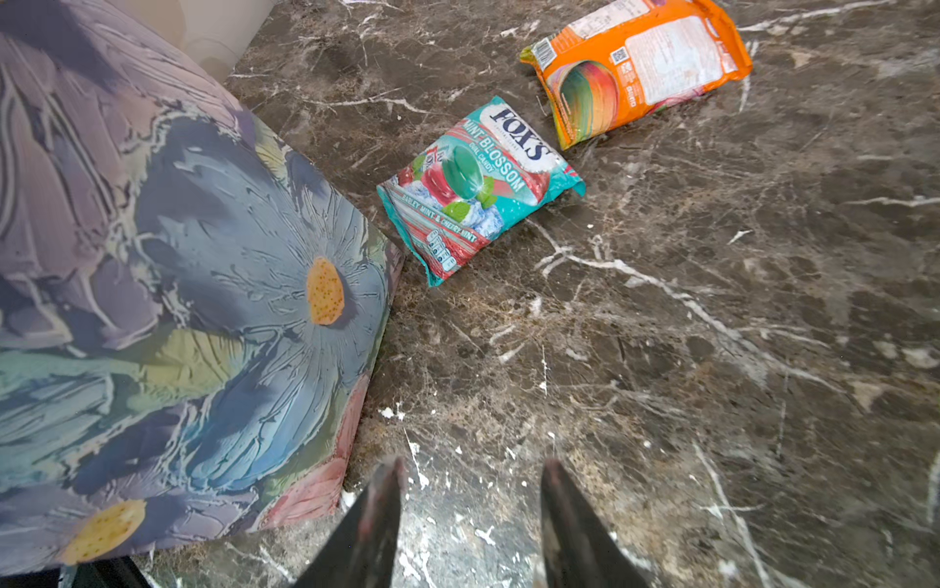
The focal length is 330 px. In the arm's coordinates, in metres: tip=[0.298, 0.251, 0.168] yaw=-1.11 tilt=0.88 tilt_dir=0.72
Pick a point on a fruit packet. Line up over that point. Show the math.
Fruit packet: pixel (487, 174)
Going straight down, the gripper lands at: (533, 449)
Offset right in the image ≈ -0.017 m
Offset up in the image ≈ 0.198 m
Image right, in the arm's axes = (cos(yaw), sin(yaw)) = (cos(-1.11), sin(-1.11)) = (0.445, -0.896)
Image up, in the arm's axes = (-sin(yaw), cos(yaw)) = (0.896, 0.445)
Move = offset right × image right + offset up × image up = -0.017 × (0.445, -0.896) + 0.198 × (0.896, 0.445) = (0.170, 0.103) m
Goal = tip + move = (0.298, 0.251) + (0.170, 0.103) = (0.468, 0.354) m
Length of the move = √(0.170² + 0.103²) = 0.199 m
Lined up to begin with (within 0.02 m)? 0.199 ≥ 0.02, so no
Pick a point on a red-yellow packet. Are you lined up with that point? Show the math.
Red-yellow packet: pixel (644, 54)
Going straight down, the gripper lands at: (533, 449)
Offset right in the image ≈ 0.119 m
Offset up in the image ≈ 0.282 m
Image right, in the arm's axes = (cos(yaw), sin(yaw)) = (cos(-1.11), sin(-1.11)) = (0.445, -0.896)
Image up, in the arm's axes = (-sin(yaw), cos(yaw)) = (0.896, 0.445)
Move = offset right × image right + offset up × image up = 0.119 × (0.445, -0.896) + 0.282 × (0.896, 0.445) = (0.306, 0.019) m
Goal = tip + move = (0.298, 0.251) + (0.306, 0.019) = (0.604, 0.270) m
Length of the move = √(0.306² + 0.019²) = 0.307 m
Lined up (within 0.02 m)? 0.307 ≥ 0.02, so no
